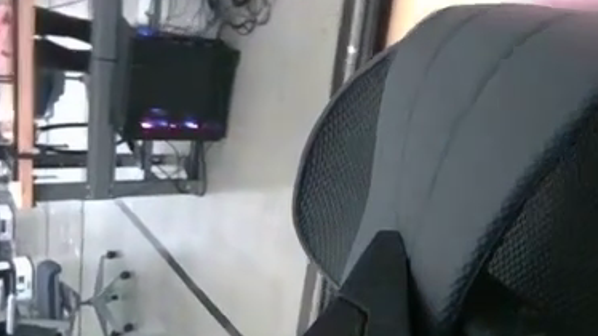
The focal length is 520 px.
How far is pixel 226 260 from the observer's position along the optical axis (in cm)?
264.4

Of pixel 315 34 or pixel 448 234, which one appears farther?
pixel 315 34

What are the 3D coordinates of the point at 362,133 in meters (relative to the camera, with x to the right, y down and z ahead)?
(0.019, -0.010, 0.150)

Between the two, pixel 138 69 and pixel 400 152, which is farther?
pixel 138 69

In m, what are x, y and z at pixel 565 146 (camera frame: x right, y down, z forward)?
(0.036, -0.003, 0.066)

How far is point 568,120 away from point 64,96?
3.369 m

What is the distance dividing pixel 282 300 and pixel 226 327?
576mm

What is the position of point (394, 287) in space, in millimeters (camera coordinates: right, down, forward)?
(15, 18, 78)

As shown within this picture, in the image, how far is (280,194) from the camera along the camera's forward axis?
2.226 meters

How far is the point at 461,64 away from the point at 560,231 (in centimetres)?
5.3

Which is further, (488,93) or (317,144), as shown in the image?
(317,144)

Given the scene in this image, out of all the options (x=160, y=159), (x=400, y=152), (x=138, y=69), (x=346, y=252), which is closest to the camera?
(x=400, y=152)

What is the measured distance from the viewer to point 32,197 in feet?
8.107

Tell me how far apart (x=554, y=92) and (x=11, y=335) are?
409.0cm

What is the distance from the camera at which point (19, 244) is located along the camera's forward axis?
5385mm

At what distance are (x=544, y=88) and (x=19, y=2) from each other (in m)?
2.639

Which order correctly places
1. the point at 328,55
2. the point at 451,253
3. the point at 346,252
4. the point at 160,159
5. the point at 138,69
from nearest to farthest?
the point at 451,253 < the point at 346,252 < the point at 328,55 < the point at 138,69 < the point at 160,159

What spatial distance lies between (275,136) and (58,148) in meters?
1.214

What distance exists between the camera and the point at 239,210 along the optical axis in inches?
99.74

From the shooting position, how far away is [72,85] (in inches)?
121.27

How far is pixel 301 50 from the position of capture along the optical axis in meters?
2.103

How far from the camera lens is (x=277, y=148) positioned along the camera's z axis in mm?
2252

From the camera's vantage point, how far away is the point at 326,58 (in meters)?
1.961
